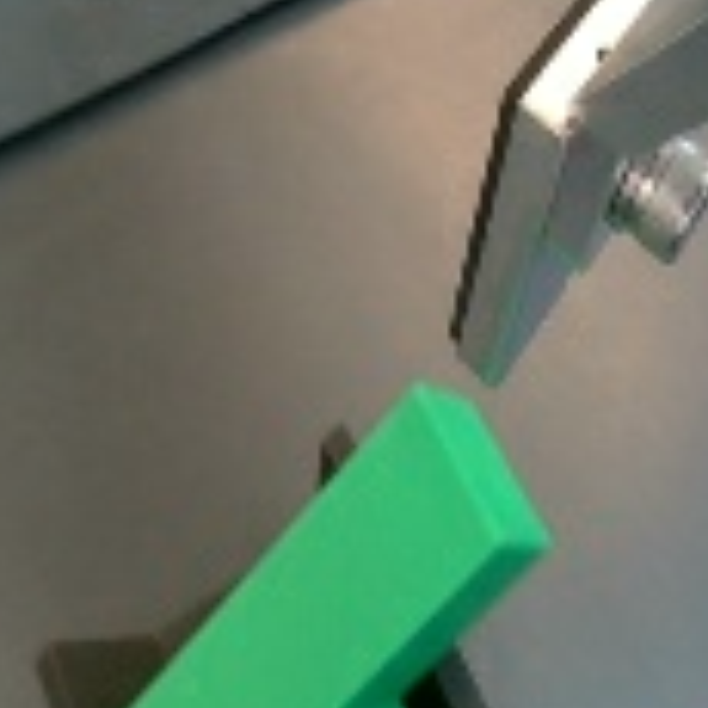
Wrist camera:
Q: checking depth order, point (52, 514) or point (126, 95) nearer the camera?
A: point (52, 514)
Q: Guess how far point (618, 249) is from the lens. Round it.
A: 13 inches
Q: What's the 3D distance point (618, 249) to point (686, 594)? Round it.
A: 4 inches
